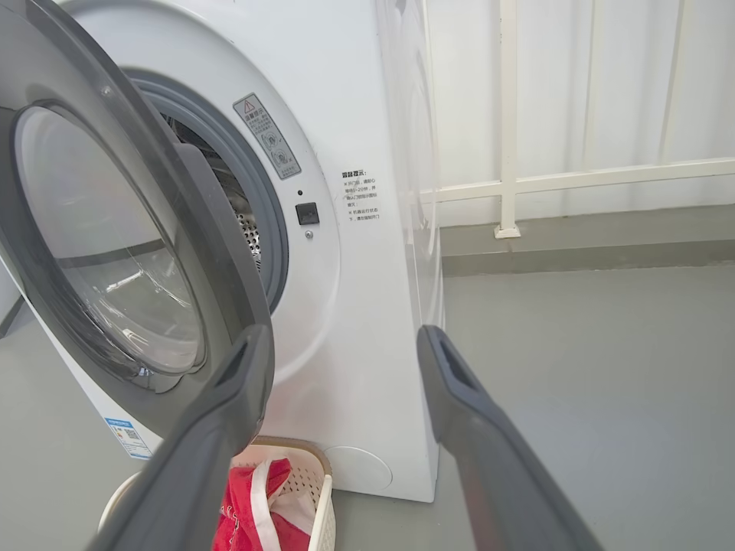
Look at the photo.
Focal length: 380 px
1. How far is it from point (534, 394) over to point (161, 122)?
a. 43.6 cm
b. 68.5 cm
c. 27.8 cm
b
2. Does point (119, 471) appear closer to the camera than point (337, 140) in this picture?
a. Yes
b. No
b
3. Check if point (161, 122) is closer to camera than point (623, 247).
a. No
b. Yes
b
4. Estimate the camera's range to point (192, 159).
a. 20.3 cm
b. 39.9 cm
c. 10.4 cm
a
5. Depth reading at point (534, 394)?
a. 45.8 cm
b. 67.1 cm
b
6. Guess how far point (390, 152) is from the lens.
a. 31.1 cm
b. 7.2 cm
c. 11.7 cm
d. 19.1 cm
a
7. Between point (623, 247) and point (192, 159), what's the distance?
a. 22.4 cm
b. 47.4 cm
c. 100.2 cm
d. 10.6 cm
c
